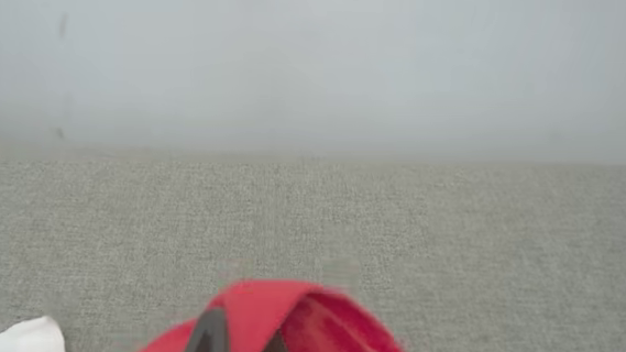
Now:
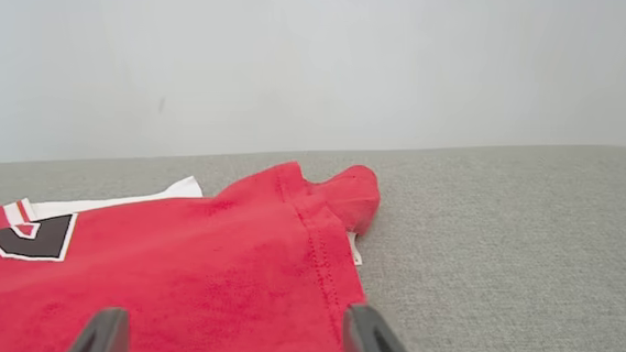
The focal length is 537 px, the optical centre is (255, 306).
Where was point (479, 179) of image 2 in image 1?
[549, 305]
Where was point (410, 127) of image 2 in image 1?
[437, 89]
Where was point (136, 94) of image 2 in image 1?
[21, 21]
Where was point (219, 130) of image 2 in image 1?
[153, 80]
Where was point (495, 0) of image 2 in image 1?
out of view
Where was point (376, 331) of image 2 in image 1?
moved
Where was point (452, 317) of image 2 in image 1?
out of view
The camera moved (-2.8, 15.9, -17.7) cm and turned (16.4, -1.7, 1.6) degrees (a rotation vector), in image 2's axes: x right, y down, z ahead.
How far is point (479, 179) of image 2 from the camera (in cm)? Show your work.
Match in image 1: (549, 305)
Lens distortion: small
Without the rotation = (549, 305) rotated by (-16.4, 1.7, -1.6) degrees = (585, 455)
Disparity in y = 455 - 179 = 276 px
Pixels from centre = 455 - 306 = 149 px
Depth = (focal length × move down - pixels from centre × move ahead) / disparity = (537 × 15.9 - 149 × (-17.7)) / 276 = (8538.3 - (-2637.3)) / 276 = 11175.6 / 276 = 40.5 cm
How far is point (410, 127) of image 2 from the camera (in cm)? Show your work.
Match in image 1: (437, 89)
Lens distortion: small
Without the rotation = (437, 89) rotated by (-16.4, 1.7, -1.6) degrees = (438, 247)
Disparity in y = 247 - 127 = 120 px
Pixels from centre = 247 - 306 = -59 px
Depth = (focal length × move down - pixels from centre × move ahead) / disparity = (537 × 15.9 - (-59) × (-17.7)) / 120 = (8538.3 - 1044.3) / 120 = 7494 / 120 = 62.5 cm
